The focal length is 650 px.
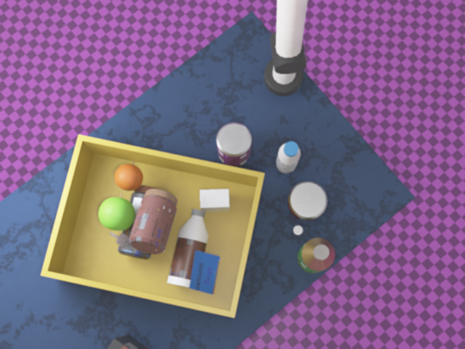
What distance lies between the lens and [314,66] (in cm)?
225.3

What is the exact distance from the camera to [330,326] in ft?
6.82

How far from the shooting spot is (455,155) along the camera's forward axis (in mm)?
2186

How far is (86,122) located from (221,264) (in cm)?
99.9

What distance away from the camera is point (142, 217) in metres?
1.30

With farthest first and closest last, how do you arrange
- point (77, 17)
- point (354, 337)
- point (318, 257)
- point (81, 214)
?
point (77, 17) → point (354, 337) → point (81, 214) → point (318, 257)

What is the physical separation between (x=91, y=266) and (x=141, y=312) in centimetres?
15.0

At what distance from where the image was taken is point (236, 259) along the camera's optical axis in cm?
142.8

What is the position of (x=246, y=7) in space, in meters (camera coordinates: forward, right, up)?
(2.299, 0.050, 0.592)

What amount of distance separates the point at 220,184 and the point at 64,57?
1073mm

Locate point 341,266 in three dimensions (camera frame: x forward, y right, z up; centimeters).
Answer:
(211.5, 35.5, -30.0)

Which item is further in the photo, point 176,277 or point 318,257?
point 176,277

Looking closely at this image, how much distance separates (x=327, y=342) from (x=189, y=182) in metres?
0.89

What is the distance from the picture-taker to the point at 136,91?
2.24 m

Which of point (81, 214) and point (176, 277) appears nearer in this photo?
point (176, 277)

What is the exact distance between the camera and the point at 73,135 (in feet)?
7.25

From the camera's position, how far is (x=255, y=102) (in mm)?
1503
